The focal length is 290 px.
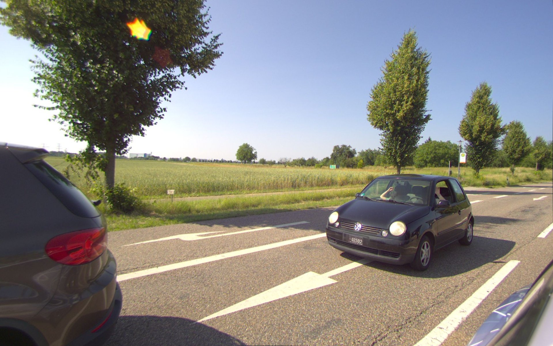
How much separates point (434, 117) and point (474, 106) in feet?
57.2

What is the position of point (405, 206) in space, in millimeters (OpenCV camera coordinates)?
(2068, 551, 4447)

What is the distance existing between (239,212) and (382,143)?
15718 mm

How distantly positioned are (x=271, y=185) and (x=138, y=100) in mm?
12265

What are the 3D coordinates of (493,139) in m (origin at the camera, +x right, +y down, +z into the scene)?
(24.56, -3.24, 31.84)

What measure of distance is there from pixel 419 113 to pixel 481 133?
19.5 m

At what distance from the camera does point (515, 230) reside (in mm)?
7331

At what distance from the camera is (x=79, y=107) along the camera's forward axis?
788 centimetres

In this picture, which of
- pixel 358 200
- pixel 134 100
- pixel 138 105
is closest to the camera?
pixel 358 200

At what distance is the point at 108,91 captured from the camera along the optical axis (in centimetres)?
744

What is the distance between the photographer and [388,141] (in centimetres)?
2110

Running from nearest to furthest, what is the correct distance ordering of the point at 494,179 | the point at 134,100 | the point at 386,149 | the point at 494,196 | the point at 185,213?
the point at 134,100 → the point at 185,213 → the point at 494,196 → the point at 386,149 → the point at 494,179

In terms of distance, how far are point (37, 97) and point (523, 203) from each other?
19.2m

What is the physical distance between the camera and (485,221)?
8626 millimetres

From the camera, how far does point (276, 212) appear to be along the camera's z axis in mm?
9894

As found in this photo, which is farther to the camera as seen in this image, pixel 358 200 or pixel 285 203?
pixel 285 203

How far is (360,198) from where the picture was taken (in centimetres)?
540

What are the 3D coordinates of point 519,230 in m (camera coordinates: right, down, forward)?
(6.23, 1.49, 7.24)

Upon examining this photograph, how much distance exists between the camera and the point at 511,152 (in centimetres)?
4692

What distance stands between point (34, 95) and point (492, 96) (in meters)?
41.2

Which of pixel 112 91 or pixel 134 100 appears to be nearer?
pixel 112 91

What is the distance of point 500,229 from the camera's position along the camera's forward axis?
741cm

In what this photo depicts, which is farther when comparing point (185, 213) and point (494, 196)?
point (494, 196)
